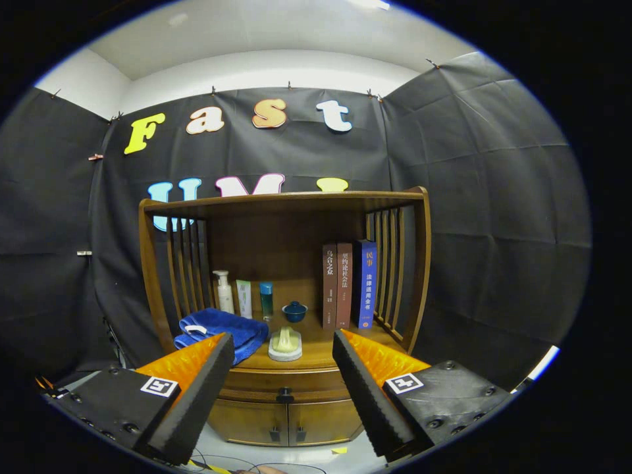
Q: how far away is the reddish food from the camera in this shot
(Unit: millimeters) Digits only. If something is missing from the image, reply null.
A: null
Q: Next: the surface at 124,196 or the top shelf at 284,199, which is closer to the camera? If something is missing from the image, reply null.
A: top shelf at 284,199
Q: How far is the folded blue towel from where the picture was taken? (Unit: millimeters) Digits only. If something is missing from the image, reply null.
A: 411
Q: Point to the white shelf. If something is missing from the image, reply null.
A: null
